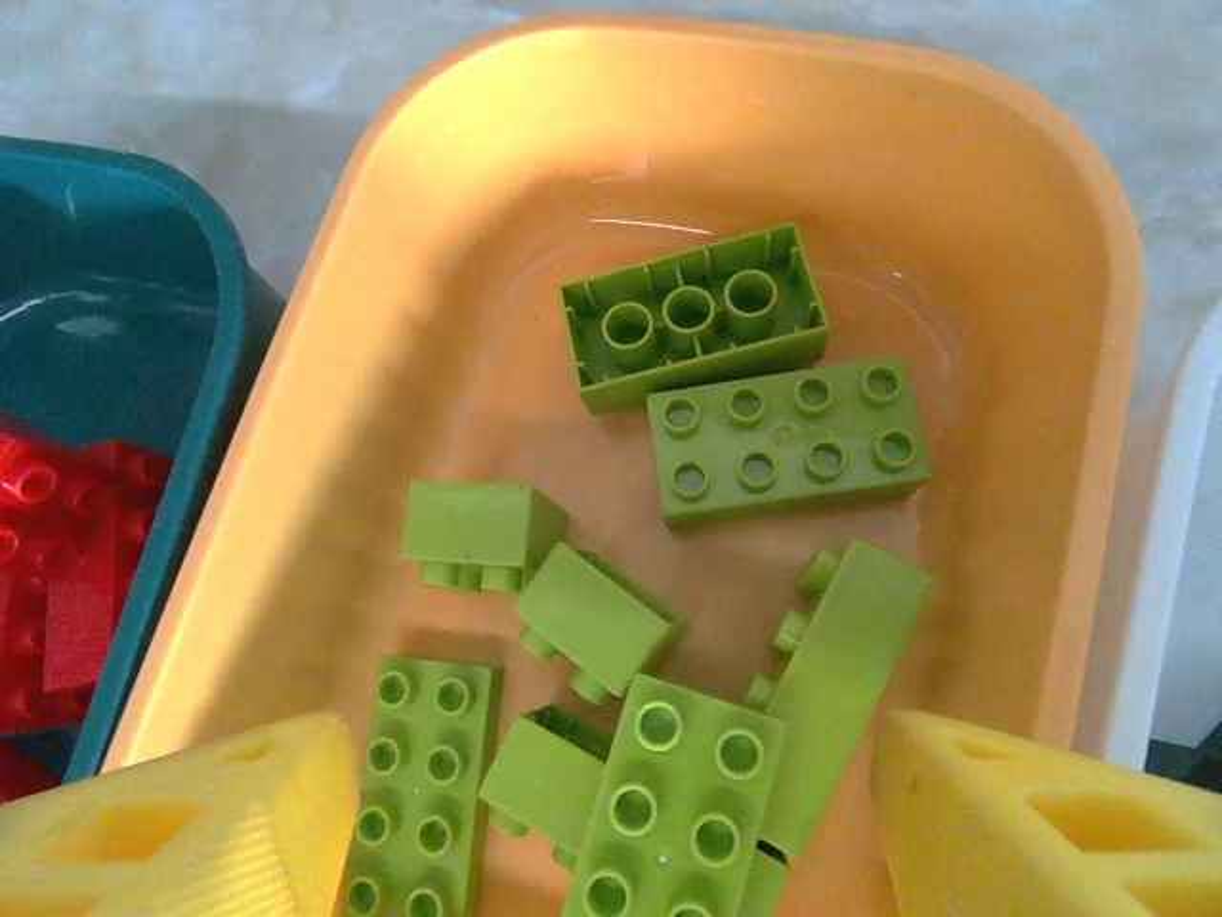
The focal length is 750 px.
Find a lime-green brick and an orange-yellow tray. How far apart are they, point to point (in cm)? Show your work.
Lime-green brick: pixel (808, 438), depth ≈ 17.9 cm
Orange-yellow tray: pixel (569, 148), depth ≈ 19.7 cm
Offset in the image plane ≈ 9.6 cm
Depth offset = 19.7 − 17.9 = 1.8 cm
Straight-line distance = √(offset in the image plane² + depth offset²) = √(9.6² + 1.8²) = 9.8 cm
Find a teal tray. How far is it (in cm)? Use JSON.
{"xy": [138, 316], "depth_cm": 24.4}
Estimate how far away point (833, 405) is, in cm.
18.0
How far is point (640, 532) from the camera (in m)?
0.20
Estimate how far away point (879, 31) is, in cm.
22.9
